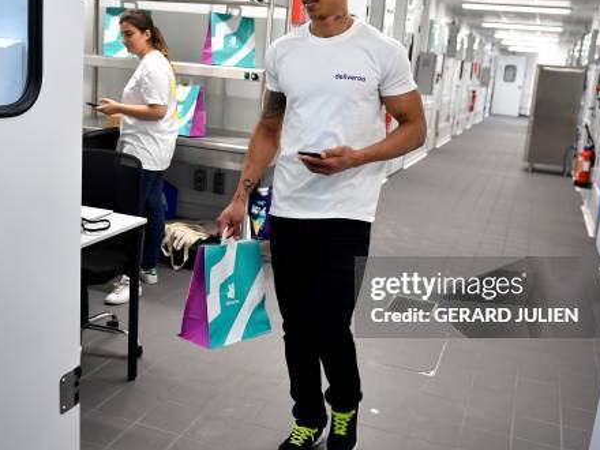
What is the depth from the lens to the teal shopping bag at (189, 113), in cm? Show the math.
Opposite edges: (191, 84), (191, 137)
True span parallel to the image plane ≈ 37.3 cm
Span in the image = 137 - 84 = 53 px
Focal length ≈ 670 px
Depth = focal length * true span / span in the image = 670 * 37.3 / 53 = 471.5 cm
